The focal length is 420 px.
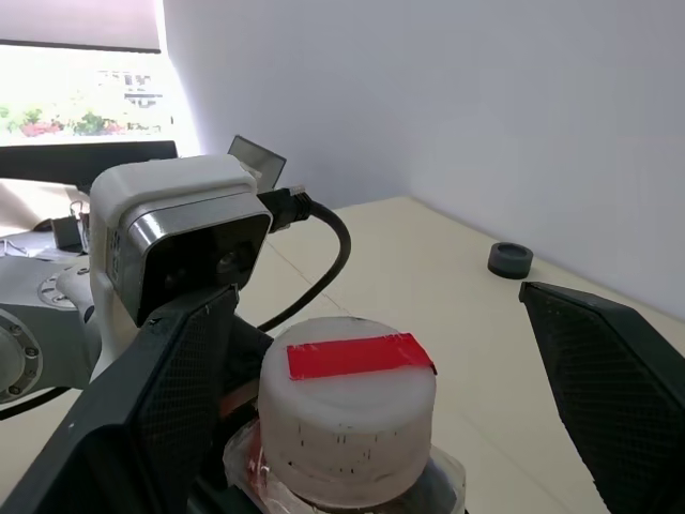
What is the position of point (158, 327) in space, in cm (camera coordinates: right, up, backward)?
(-3.0, -1.2, -7.3)

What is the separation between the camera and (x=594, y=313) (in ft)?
0.251

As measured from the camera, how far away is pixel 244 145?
1077mm

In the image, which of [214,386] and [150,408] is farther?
[214,386]

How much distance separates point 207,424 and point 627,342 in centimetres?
7.5

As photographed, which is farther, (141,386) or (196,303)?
(196,303)

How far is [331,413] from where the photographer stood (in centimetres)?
8.0

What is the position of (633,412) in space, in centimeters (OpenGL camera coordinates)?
(4.7, -2.4, -6.6)

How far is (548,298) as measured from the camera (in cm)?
9.2

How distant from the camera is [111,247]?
11.9 cm

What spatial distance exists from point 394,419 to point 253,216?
0.071 m

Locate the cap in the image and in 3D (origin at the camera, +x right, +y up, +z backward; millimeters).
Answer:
[349,401], at (3, -28, -82)

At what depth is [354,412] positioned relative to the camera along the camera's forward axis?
0.263 feet

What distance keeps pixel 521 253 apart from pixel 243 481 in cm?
63.9

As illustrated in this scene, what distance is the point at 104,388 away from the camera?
0.199ft

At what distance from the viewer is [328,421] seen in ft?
0.259

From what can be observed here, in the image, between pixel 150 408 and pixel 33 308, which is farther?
pixel 33 308
